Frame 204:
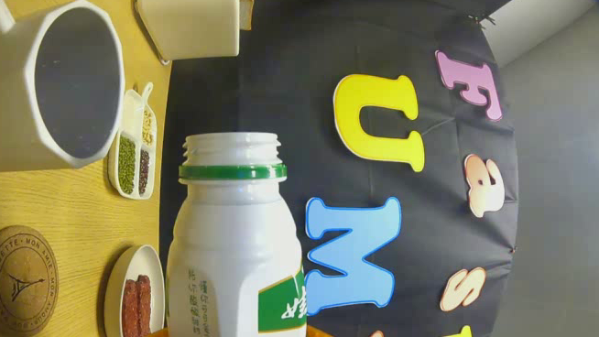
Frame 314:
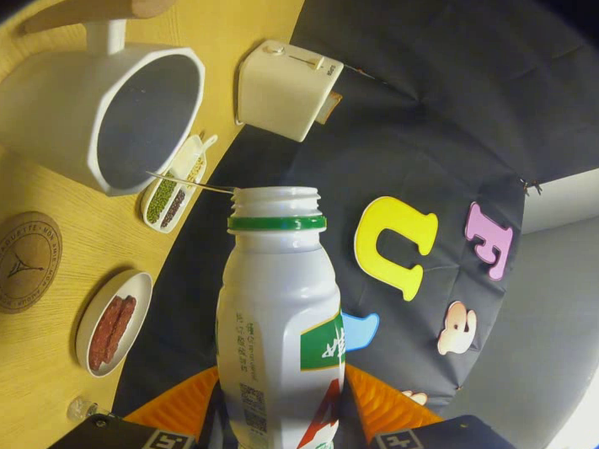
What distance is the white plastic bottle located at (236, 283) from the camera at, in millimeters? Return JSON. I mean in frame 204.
{"answer_mm": 84}
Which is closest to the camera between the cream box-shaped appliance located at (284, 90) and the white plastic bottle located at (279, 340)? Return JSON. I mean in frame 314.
{"answer": "white plastic bottle"}
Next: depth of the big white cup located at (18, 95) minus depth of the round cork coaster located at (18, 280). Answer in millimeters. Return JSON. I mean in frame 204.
{"answer_mm": -70}
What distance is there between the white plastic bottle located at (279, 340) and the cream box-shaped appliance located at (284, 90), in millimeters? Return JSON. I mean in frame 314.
{"answer_mm": 499}
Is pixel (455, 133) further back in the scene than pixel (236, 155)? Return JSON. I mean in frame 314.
{"answer": true}
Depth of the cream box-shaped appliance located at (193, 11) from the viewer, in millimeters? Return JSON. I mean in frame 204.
{"answer_mm": 419}
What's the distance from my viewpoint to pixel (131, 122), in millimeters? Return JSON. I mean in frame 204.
{"answer_mm": 399}
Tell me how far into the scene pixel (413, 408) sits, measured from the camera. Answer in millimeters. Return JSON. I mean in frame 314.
{"answer_mm": 79}
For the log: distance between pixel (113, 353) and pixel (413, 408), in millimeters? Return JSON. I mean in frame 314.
{"answer_mm": 482}
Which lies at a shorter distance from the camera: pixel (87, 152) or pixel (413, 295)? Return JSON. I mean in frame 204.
{"answer": "pixel (87, 152)"}
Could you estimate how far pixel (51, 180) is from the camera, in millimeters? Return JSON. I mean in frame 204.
{"answer_mm": 206}
